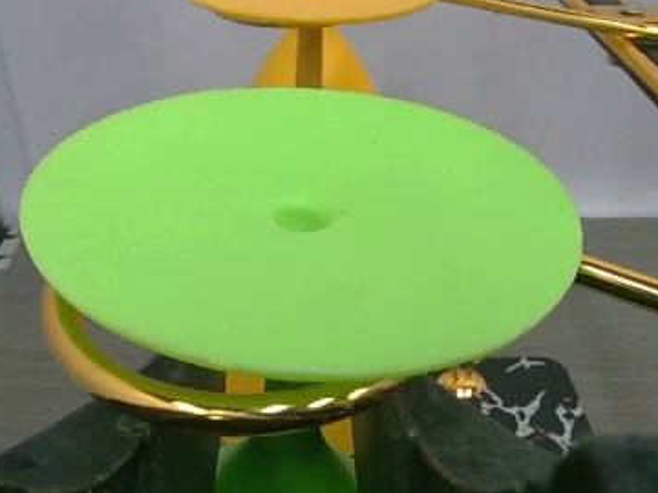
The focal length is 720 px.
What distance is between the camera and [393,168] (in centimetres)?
11.7

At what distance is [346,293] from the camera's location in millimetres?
93

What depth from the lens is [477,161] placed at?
0.120 m

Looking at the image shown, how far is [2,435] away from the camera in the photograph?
0.428 meters

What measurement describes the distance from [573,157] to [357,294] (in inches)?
22.60

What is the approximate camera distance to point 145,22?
54.2 cm

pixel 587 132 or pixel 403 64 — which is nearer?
pixel 403 64

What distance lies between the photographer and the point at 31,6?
0.531 m

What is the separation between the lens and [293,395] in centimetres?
8.9

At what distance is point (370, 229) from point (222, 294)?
0.082 ft

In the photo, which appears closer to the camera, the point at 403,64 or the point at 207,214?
the point at 207,214

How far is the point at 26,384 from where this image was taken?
18.15 inches

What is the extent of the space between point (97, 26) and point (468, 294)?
1.707 feet

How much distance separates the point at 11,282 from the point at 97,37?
7.97 inches

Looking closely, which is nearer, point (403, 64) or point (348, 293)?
point (348, 293)

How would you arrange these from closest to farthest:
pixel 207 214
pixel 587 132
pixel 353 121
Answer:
pixel 207 214 → pixel 353 121 → pixel 587 132

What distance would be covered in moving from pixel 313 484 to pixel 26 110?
53.9 centimetres

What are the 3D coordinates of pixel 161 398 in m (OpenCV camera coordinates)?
(-0.021, 0.019, 0.088)

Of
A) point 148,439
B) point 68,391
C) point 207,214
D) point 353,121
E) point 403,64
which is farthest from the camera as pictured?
point 403,64

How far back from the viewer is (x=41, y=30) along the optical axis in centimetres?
54.2

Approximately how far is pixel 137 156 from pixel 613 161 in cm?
58.3

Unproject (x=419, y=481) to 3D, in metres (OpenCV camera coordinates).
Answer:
(0.010, 0.025, 0.078)

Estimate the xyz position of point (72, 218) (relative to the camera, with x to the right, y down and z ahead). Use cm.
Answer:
(-3.6, -0.4, 10.0)
